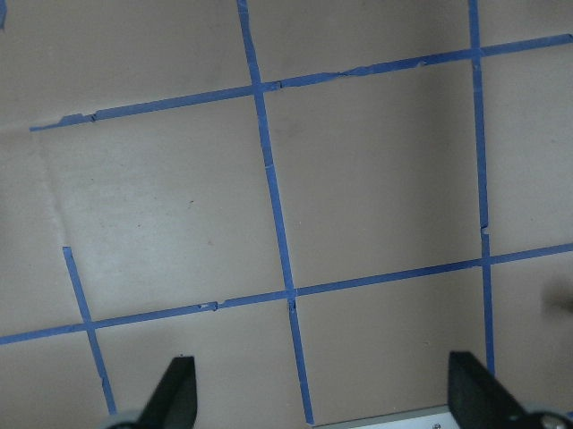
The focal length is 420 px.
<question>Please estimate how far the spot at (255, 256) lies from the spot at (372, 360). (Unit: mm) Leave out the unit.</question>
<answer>203</answer>
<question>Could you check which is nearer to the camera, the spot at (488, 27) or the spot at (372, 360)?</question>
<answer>spot at (488, 27)</answer>
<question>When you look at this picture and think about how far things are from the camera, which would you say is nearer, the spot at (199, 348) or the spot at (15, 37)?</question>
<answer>spot at (15, 37)</answer>
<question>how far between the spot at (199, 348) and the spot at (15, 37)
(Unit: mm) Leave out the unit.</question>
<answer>403</answer>
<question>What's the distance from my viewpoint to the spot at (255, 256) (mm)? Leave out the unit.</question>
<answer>494</answer>
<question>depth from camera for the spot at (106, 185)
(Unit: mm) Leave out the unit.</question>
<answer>470</answer>
